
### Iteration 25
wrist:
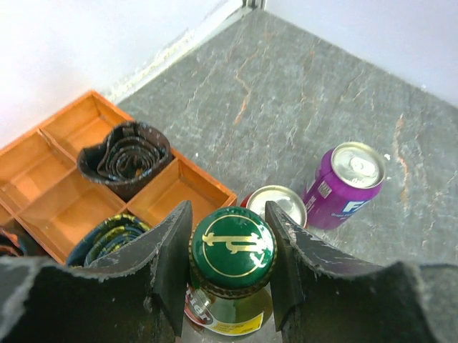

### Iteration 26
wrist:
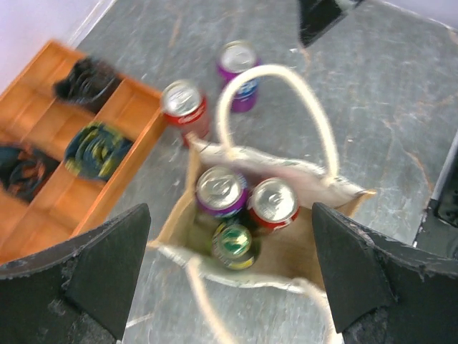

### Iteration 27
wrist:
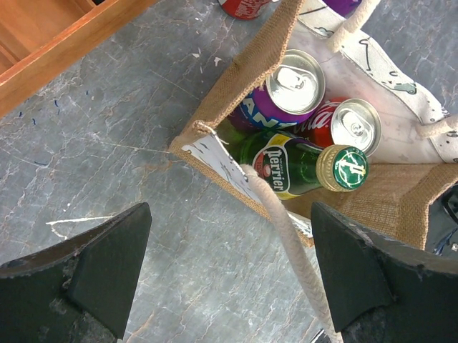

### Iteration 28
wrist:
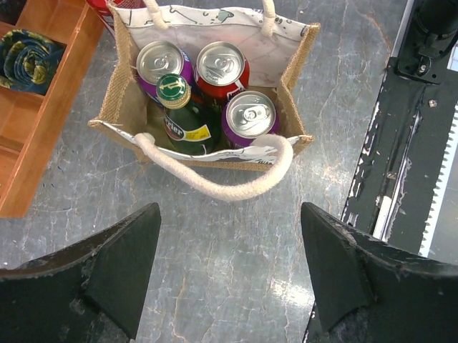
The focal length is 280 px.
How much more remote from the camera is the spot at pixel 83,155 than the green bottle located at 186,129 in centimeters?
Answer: 13.0 centimetres
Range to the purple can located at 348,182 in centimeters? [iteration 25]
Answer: 26.7 centimetres
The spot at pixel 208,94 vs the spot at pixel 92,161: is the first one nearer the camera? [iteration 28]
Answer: yep
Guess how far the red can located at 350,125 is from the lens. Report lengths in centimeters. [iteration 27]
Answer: 24.2 centimetres
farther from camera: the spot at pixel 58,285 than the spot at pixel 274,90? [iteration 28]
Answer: nope
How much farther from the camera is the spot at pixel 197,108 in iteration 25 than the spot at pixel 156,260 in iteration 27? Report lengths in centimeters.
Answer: 13.8 centimetres
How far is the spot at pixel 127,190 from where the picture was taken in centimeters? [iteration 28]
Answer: 41.0 centimetres
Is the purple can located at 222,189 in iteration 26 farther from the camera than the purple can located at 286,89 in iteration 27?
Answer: yep
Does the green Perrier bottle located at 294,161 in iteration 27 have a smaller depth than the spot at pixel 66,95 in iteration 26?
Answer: yep
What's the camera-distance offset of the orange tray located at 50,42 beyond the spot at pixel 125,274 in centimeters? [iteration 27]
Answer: 12.6 centimetres
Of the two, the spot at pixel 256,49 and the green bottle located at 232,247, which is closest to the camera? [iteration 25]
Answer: the green bottle located at 232,247
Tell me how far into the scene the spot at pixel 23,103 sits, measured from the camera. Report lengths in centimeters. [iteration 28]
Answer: 42.8 centimetres
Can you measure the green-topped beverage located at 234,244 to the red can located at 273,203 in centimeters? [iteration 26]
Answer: 9.8 centimetres
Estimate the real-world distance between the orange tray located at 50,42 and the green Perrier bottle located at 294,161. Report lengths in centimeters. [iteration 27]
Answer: 23.1 centimetres
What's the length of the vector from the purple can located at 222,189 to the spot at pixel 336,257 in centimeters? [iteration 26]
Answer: 23.8 centimetres
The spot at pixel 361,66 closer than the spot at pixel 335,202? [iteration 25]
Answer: nope
